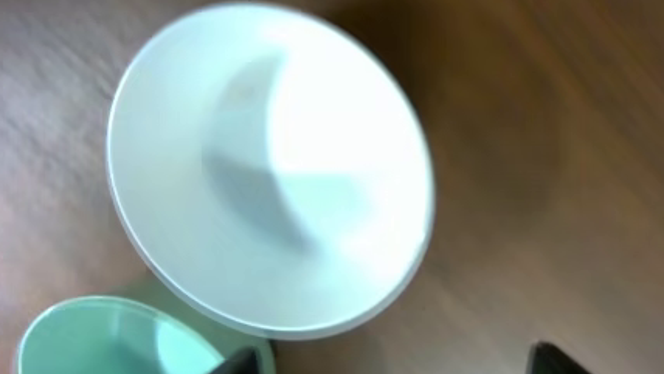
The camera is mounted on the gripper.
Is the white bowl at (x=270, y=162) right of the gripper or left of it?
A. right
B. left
B. left
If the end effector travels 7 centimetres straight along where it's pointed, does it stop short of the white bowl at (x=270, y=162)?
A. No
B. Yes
B. Yes
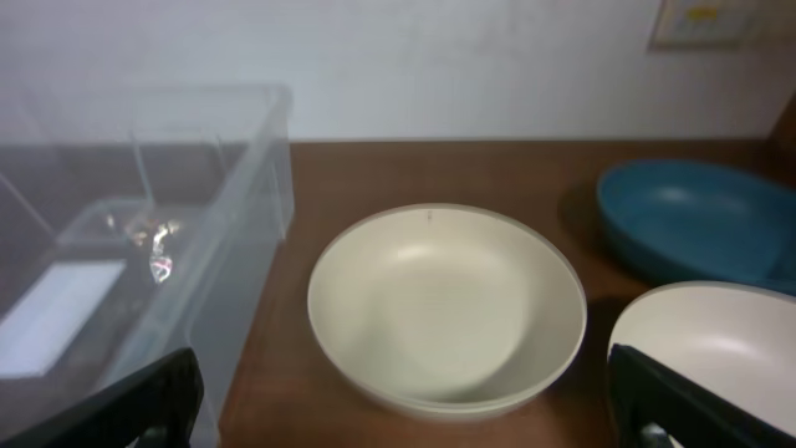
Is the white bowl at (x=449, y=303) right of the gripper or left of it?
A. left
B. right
B. right
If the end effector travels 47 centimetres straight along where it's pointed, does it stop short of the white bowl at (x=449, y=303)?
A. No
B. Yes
A. No
